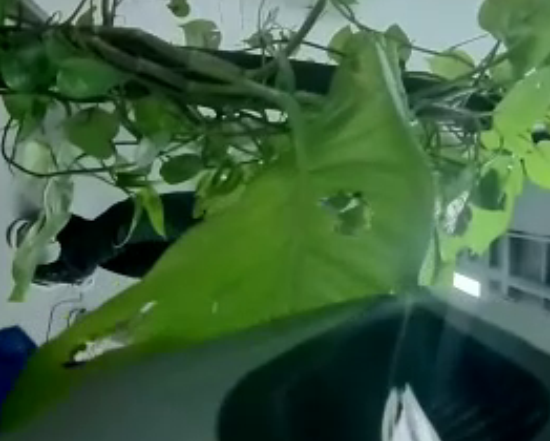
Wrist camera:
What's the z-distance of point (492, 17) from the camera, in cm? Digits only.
43.4
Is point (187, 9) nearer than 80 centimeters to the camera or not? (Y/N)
Y
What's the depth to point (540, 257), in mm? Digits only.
2511
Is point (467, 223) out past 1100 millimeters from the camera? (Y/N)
N
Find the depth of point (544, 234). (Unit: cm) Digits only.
204.0
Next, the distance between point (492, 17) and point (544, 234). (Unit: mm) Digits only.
2469
